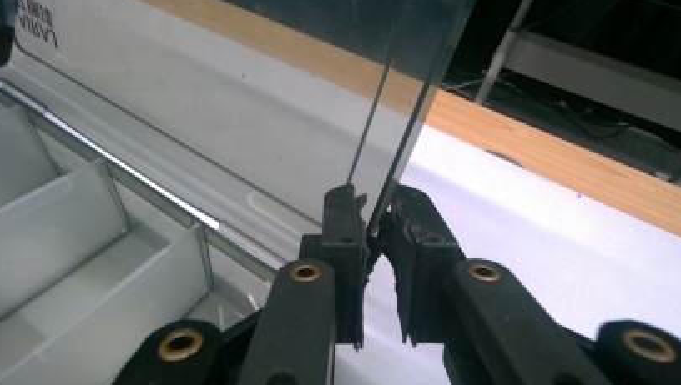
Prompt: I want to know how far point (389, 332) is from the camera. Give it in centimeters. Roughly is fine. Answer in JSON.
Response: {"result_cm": 15}

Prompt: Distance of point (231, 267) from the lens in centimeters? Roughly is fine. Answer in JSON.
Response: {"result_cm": 11}

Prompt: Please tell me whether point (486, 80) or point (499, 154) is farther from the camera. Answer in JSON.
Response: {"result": "point (486, 80)"}

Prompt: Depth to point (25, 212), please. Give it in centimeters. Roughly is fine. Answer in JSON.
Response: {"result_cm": 12}

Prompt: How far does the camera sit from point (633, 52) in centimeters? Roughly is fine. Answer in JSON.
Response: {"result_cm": 136}

